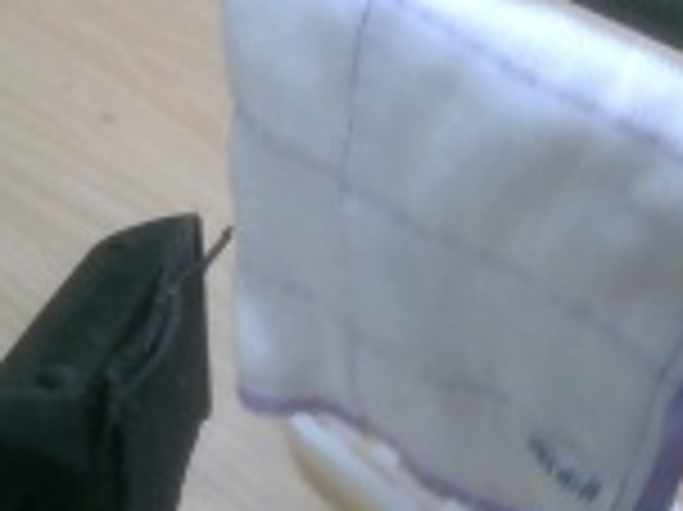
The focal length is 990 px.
Could you estimate how far pixel [246, 219] is from the camera (mm)? ~244 mm.
Kindly provide the distance between the towel @ [486, 264] and pixel [246, 219]. Report lengths in mm. ~71 mm.
farther from camera: pixel [219, 246] or pixel [314, 97]? Pixel [219, 246].
Give me the depth of the towel @ [486, 264]. Report lengths in mm. ~198 mm.
Pixel [38, 241] is how far from pixel [314, 97] (mm)? ~249 mm.
Tell me how far into the scene pixel [662, 29] sits, measured from the camera. Report lengths in mm. ~1406 mm.
distance pixel [219, 246] and pixel [585, 137]
Report lengths in mm. ~254 mm.
Is the distance from the camera to pixel [585, 137] smaller than the distance from the camera to pixel [219, 92]? Yes.
